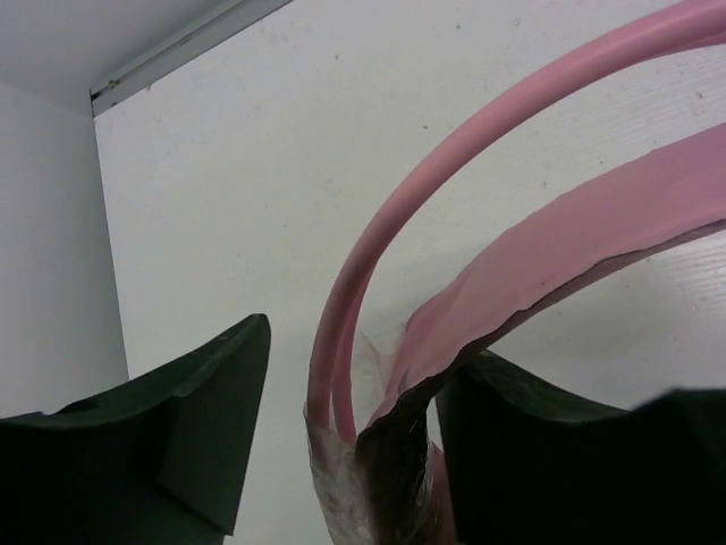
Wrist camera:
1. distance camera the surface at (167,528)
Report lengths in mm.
78 millimetres.
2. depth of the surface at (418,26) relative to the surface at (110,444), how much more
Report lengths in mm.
291 millimetres.
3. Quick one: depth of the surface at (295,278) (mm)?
382 millimetres.
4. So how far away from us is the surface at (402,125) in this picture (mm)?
351 millimetres.
